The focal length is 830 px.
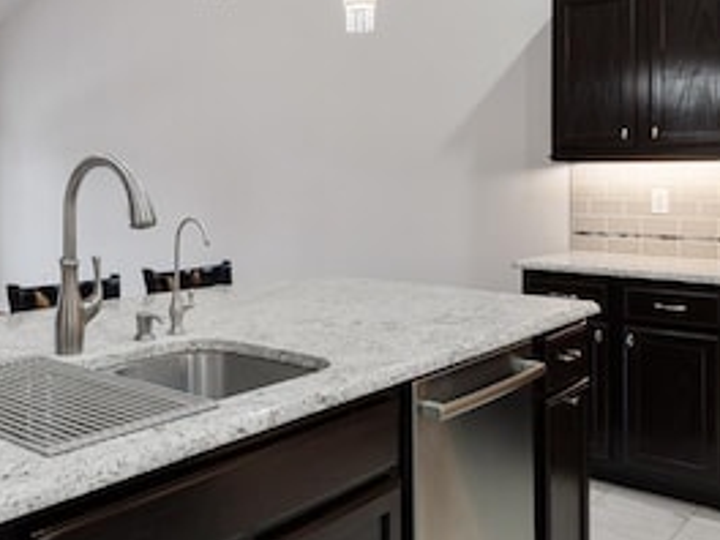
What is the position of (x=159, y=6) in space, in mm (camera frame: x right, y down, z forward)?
(-1430, -1884, 5620)

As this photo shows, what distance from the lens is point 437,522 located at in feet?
6.28

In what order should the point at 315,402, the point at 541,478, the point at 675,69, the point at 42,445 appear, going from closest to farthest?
1. the point at 42,445
2. the point at 315,402
3. the point at 541,478
4. the point at 675,69

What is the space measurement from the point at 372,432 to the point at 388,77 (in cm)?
331

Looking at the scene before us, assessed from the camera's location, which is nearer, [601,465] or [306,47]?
[601,465]

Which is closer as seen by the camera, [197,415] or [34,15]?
[197,415]

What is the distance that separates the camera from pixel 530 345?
2317 mm

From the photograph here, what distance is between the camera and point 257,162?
5.26m

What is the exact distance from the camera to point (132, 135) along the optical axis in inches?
232

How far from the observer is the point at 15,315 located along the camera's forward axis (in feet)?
7.19

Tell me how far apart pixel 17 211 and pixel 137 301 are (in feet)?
16.0

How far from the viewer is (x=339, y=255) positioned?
4.98 m

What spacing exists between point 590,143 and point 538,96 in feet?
1.72

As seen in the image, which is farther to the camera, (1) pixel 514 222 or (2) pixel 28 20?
(2) pixel 28 20

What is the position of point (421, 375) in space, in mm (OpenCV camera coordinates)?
(113, 214, 1826)

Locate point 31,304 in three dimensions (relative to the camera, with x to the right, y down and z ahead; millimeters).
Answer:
(-1017, 111, 2440)

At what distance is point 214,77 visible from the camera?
5386 millimetres

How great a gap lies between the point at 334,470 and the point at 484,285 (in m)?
3.00

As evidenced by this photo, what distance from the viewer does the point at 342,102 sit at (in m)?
4.88

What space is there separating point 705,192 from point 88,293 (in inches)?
113

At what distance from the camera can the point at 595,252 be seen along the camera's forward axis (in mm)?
4196

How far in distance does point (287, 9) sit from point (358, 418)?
3883 millimetres

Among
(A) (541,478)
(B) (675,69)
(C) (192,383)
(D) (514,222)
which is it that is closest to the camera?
(C) (192,383)
